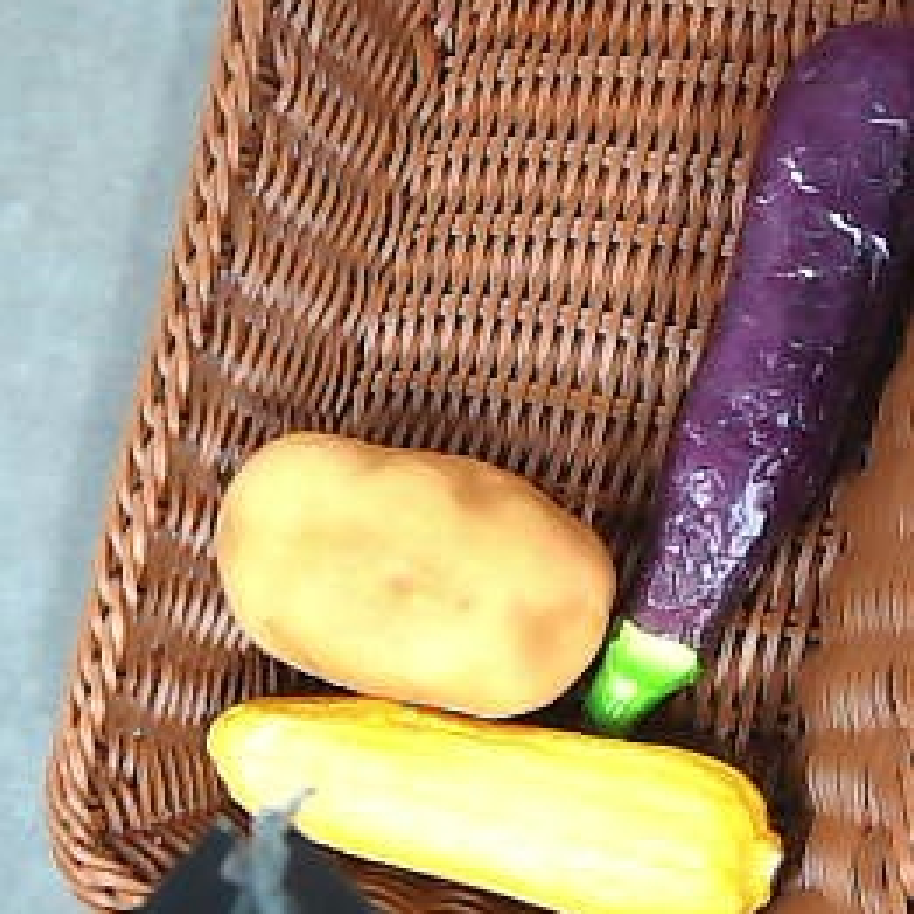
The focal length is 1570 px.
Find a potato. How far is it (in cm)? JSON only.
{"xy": [411, 579], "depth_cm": 33.8}
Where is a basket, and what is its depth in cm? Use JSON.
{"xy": [614, 390], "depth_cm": 38.8}
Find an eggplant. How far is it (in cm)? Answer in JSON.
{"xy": [789, 358], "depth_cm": 34.0}
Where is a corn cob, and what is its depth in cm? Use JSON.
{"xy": [499, 817], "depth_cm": 34.5}
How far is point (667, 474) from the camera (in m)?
0.35
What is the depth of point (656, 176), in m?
0.39
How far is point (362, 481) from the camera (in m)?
0.35
